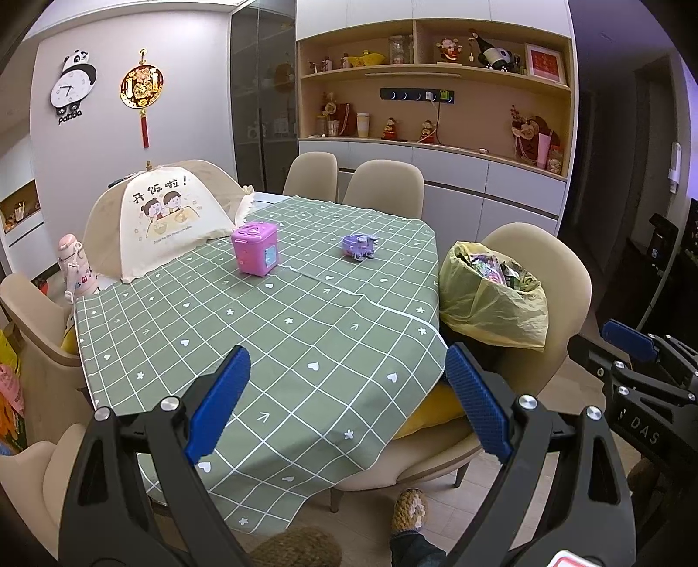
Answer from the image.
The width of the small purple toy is 3 in.
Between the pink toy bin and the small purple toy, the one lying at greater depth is the small purple toy.
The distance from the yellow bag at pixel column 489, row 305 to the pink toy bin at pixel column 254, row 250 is 18 in.
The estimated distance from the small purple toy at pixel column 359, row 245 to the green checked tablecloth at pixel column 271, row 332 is 11 in.
